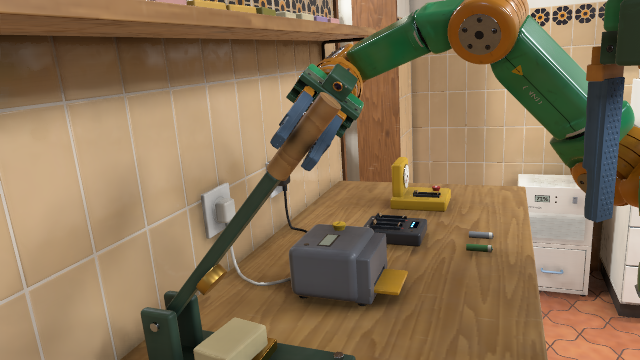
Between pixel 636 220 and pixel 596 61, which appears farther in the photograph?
pixel 636 220

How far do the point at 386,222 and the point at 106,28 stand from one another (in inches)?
26.96

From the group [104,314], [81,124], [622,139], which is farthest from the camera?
[104,314]

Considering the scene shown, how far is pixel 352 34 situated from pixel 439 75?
1628 millimetres

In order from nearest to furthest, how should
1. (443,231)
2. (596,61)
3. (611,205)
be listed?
(596,61)
(611,205)
(443,231)

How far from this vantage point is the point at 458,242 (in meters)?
0.985

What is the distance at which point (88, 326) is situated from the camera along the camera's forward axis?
617mm

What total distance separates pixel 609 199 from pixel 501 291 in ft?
1.586

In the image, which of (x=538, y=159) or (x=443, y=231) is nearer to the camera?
(x=443, y=231)

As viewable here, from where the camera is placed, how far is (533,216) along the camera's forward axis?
91.22 inches

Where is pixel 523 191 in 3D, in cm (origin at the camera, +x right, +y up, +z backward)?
(55.7, -3.1, -129.4)

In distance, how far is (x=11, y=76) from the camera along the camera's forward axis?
0.511m

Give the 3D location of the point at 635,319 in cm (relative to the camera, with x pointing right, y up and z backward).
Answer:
(141.7, -62.6, -212.1)

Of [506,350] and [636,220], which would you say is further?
[636,220]

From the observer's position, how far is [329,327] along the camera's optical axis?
0.709 meters

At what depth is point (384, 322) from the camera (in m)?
0.712

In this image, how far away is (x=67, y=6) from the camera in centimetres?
39.0

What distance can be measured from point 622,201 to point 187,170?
626 millimetres

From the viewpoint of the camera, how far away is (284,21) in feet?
2.524

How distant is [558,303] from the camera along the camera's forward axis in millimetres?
2294

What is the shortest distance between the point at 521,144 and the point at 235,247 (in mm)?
2062

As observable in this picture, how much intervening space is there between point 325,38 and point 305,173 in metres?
0.357

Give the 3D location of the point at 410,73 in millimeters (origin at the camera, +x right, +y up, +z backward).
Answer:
(507, 597, -2649)
